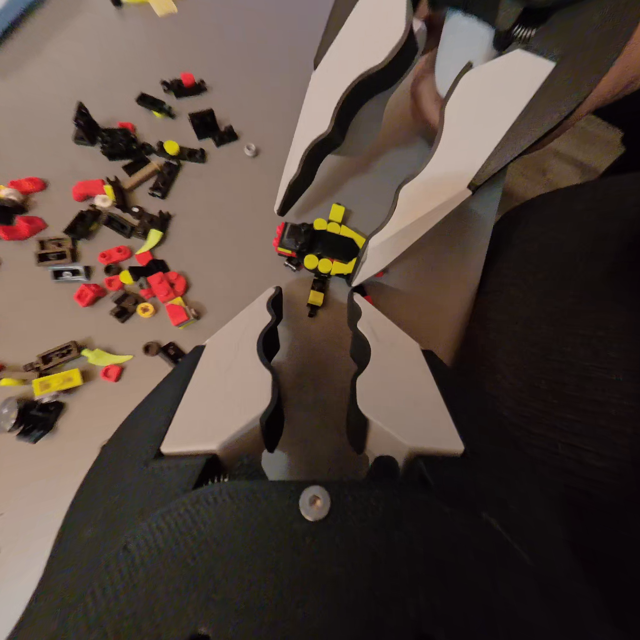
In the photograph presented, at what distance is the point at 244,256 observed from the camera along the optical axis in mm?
163

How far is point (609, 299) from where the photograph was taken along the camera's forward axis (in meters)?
0.133

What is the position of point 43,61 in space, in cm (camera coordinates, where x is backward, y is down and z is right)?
(-17.2, -16.6, -17.7)

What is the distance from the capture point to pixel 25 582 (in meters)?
0.114

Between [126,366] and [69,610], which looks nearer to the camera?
[69,610]

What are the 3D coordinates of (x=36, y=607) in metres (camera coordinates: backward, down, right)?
(-0.041, 0.044, -0.044)

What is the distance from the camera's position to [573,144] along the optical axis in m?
1.271

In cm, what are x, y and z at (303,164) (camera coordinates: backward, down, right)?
(-13.1, -7.6, -0.8)

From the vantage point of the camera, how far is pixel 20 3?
172mm

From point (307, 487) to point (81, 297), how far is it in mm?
157

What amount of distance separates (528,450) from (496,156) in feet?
0.428

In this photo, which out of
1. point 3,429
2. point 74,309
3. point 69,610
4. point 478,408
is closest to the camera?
point 69,610

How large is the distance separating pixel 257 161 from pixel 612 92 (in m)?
0.182

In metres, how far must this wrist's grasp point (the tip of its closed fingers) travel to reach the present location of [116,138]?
0.153

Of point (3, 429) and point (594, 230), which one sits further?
point (594, 230)

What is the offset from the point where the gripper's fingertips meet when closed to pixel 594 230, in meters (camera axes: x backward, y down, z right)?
(-0.003, -0.038, 0.159)

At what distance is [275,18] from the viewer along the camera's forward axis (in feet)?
0.698

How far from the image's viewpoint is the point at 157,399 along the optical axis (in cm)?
7.5

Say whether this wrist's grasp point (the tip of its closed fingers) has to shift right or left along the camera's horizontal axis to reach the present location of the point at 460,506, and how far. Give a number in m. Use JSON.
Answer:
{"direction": "right", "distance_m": 0.027}

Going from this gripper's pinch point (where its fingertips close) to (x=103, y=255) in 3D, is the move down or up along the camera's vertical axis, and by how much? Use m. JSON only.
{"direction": "up", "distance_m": 0.021}

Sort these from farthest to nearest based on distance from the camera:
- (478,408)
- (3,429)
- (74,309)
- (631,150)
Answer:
(631,150) > (74,309) > (3,429) > (478,408)

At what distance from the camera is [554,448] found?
123 millimetres

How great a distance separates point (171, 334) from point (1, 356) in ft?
0.252

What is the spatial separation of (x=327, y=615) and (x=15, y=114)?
0.276 metres

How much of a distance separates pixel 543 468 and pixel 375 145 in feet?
0.722

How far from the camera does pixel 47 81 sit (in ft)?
0.554

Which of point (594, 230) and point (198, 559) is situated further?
point (594, 230)
